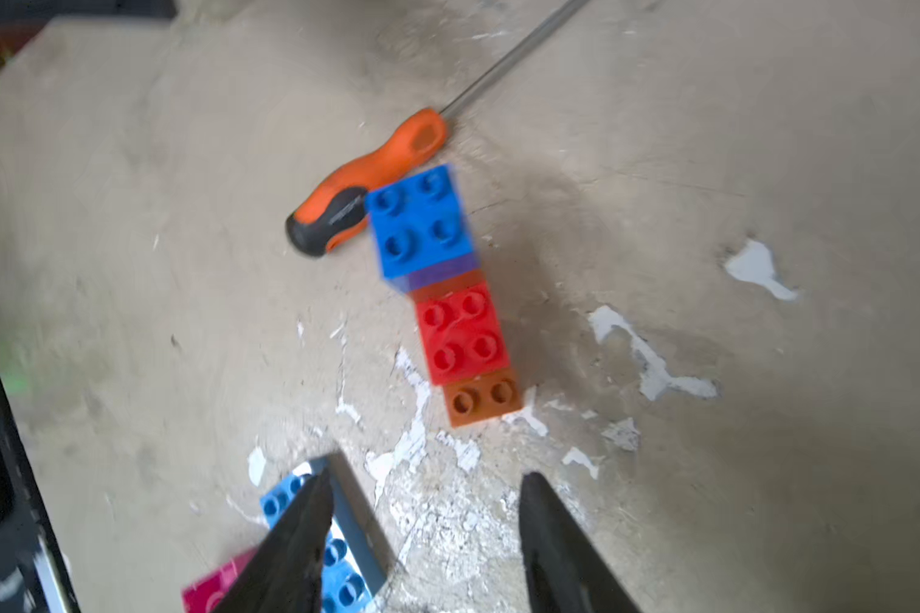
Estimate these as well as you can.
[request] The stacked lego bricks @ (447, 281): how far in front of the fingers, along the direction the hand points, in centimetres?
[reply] 7.1
